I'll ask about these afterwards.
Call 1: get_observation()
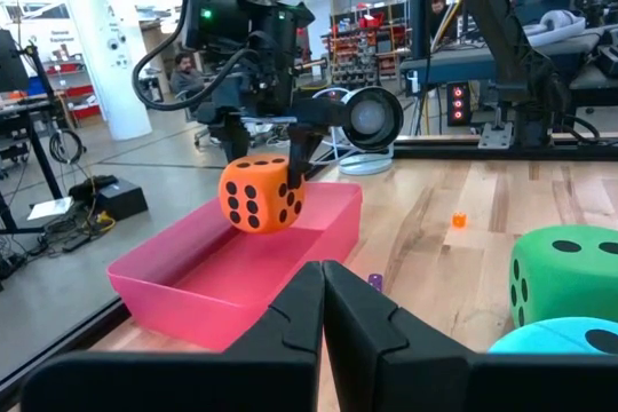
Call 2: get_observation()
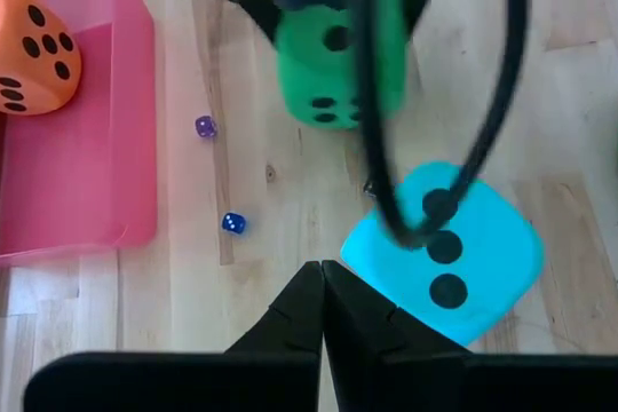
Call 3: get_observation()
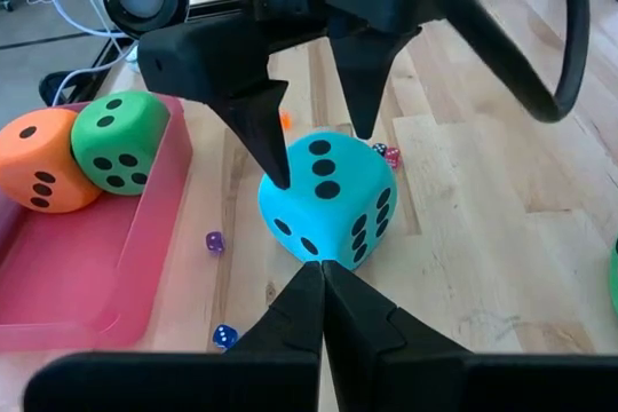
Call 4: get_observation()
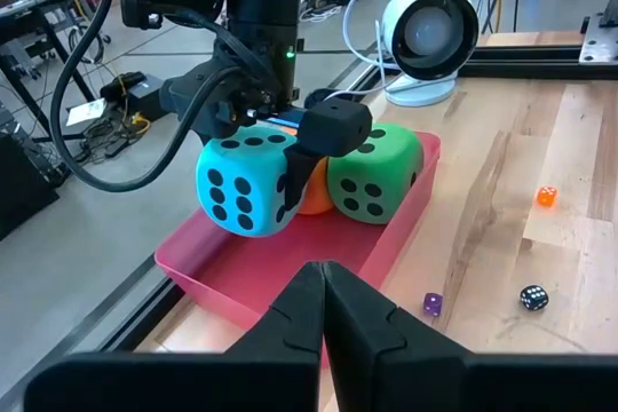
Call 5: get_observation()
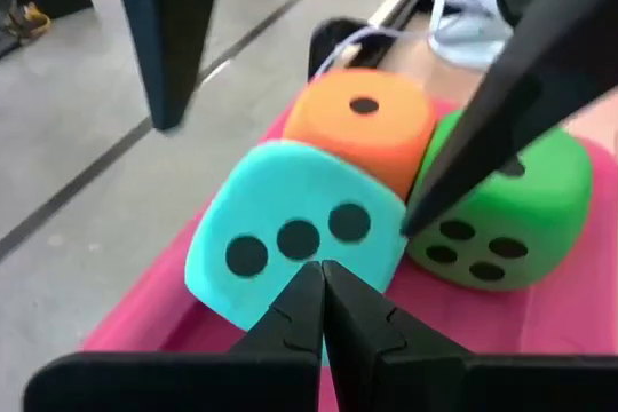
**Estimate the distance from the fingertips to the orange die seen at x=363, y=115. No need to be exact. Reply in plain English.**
I estimate 13 cm.

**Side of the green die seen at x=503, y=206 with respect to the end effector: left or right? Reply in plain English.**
It's right for the green die seen at x=503, y=206.

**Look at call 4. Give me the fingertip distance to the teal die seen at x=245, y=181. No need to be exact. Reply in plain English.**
Looks like 21 cm.

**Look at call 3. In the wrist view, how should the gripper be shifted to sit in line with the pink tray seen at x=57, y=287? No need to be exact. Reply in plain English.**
The move is 22 cm left and 12 cm down.

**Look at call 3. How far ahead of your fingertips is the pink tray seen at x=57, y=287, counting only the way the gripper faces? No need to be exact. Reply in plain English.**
The pink tray seen at x=57, y=287: 19 cm.

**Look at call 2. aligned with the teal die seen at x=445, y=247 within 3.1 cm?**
Nope.

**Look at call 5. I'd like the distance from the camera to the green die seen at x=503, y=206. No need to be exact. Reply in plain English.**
Somewhere near 17 cm.

